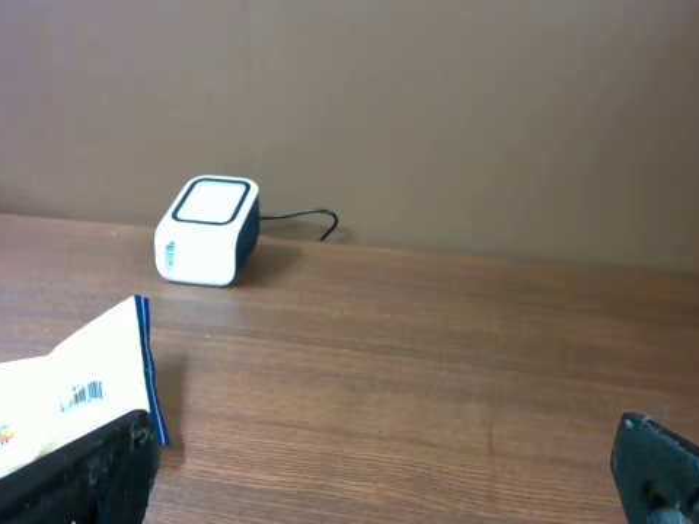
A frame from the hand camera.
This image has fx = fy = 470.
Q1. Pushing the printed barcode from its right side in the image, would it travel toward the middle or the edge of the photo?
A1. the edge

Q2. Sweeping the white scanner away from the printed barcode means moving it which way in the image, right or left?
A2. right

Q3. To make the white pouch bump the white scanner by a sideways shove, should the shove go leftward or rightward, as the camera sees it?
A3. rightward

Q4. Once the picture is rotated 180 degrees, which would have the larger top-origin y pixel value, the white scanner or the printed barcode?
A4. the white scanner

